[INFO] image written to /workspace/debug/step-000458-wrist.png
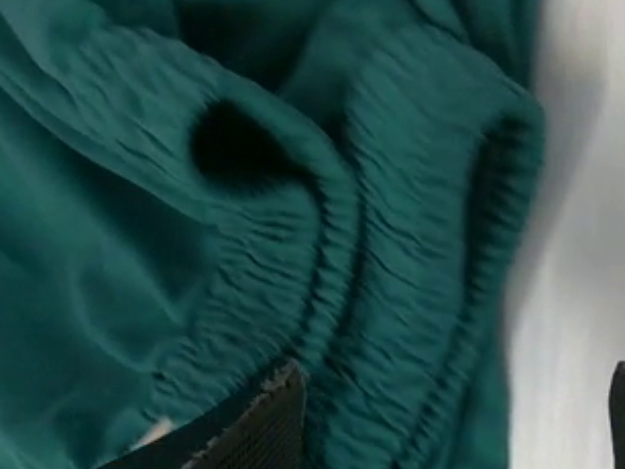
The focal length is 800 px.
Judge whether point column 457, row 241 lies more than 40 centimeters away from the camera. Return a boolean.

False

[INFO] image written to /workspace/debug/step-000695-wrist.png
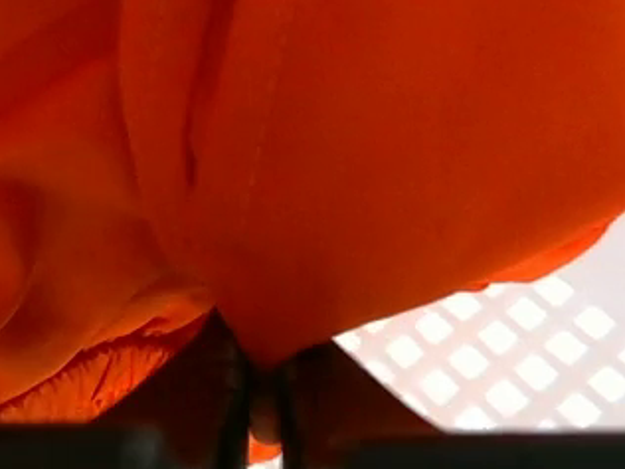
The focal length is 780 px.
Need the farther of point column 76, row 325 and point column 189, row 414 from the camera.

point column 76, row 325

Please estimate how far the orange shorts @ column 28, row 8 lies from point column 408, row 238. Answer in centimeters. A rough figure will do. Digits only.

6

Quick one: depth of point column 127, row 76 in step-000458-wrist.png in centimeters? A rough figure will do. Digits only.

21

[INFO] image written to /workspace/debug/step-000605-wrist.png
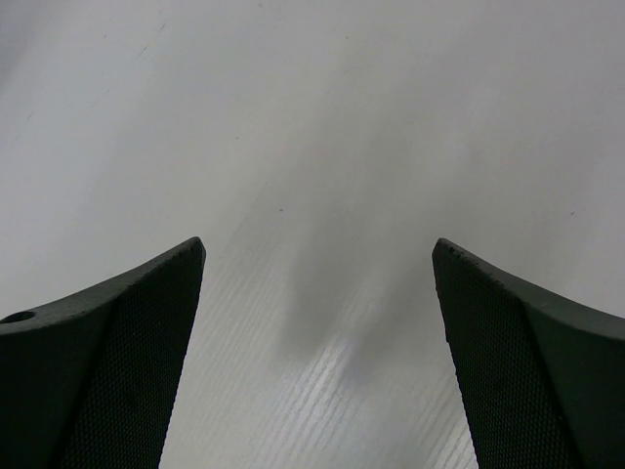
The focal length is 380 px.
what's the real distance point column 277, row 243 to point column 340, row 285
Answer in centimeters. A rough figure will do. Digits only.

6

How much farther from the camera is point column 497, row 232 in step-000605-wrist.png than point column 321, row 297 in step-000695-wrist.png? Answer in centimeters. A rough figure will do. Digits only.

14

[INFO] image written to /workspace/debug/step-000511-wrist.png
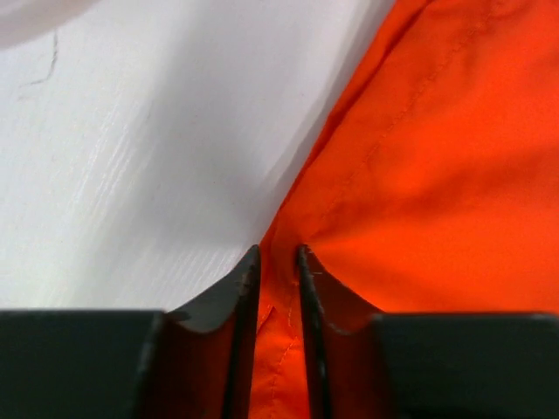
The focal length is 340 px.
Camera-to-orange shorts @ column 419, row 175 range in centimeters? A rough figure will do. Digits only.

15

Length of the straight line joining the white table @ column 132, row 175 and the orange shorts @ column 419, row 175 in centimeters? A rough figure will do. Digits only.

12

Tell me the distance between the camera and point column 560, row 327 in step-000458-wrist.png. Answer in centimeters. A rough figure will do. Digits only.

22

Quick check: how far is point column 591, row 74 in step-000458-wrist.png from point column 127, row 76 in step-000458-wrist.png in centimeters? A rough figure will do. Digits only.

12

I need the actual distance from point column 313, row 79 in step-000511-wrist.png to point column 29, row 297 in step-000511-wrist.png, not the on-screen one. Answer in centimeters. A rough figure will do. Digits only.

15

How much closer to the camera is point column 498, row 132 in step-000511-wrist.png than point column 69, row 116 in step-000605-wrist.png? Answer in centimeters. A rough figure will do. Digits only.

21

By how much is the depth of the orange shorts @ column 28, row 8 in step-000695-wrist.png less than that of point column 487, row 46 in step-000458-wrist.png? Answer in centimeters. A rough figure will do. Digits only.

10

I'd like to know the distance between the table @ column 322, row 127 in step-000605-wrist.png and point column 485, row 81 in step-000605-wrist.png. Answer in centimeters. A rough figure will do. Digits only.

13

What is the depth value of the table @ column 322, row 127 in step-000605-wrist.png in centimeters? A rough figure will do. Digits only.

30

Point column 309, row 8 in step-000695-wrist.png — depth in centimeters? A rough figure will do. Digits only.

11

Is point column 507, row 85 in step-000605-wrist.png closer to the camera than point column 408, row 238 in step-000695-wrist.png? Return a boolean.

False

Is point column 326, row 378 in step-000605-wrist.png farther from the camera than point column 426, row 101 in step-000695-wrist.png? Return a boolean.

True

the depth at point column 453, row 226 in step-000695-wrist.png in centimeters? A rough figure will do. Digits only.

12

